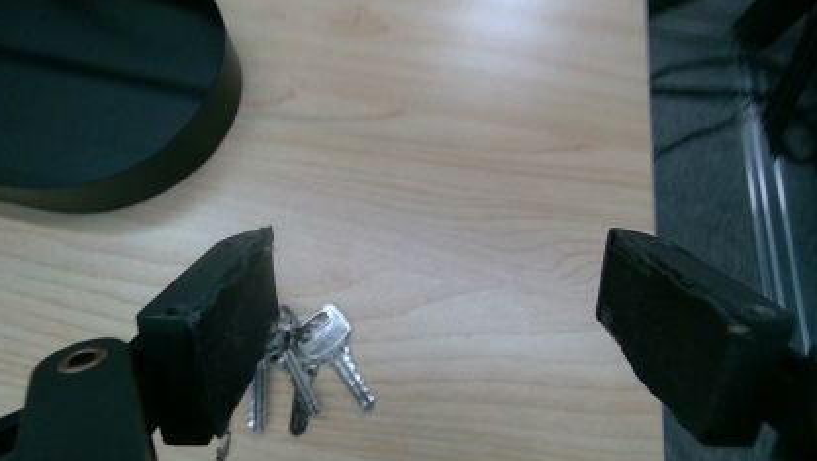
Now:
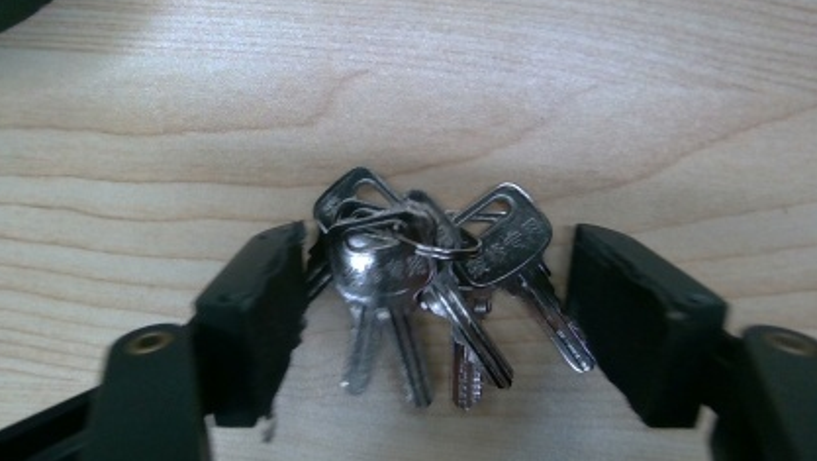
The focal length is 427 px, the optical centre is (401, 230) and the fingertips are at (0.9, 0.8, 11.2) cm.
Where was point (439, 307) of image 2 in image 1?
[290, 369]
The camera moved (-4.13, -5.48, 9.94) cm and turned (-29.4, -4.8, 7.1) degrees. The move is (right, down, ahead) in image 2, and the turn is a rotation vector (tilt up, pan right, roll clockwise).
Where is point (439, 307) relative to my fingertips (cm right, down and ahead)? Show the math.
Same point in image 1: (290, 369)
Lens distortion: small
With the camera's turn undone = (290, 369) rotated by (29.4, 4.8, -7.1) degrees = (335, 154)
Shift in y = 154 - 307 = -153 px
Pixels from centre = 154 - 230 = -76 px
Depth = (focal length * move down - pixels from centre * move ahead) / shift = (427 * (-5.48) - (-76) * 9.94) / (-153) = (-2339.96 - (-755.44)) / (-153) = -1584.52 / (-153) = 10.4 cm
Right of the camera = (x - centre x) * depth / focal length = (439 - 401) * 10.4 / 427 = 0.9 cm
Down from the camera = (y - centre y) * depth / focal length = (307 - 230) * 10.4 / 427 = 1.9 cm
Offset = (right, down, depth) - fingertips = (0.9, 1.9, 10.4) - (0.9, 0.8, 11.2) = (0.0, 1.1, -0.8) cm
Would the fingertips close on that exact spot? yes
